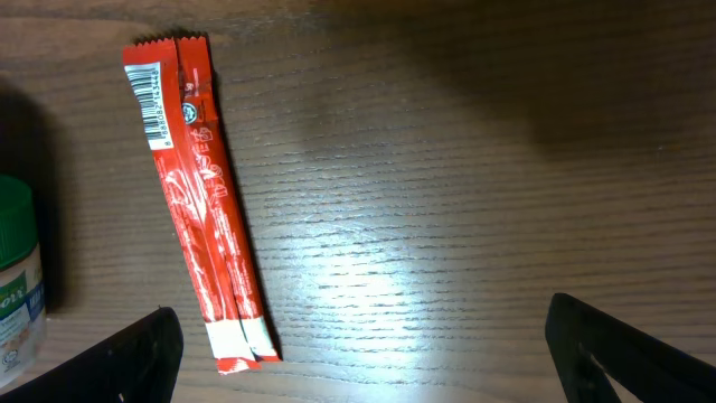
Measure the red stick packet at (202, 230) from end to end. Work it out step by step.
Real span ≈ 15.4 cm
Edge pixels: (162, 40), (232, 372)
Apparent span = √((232 - 162)² + (372 - 40)²) = 339 px
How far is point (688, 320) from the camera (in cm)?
15.3
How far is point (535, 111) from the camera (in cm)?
13.4
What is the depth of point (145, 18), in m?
0.139
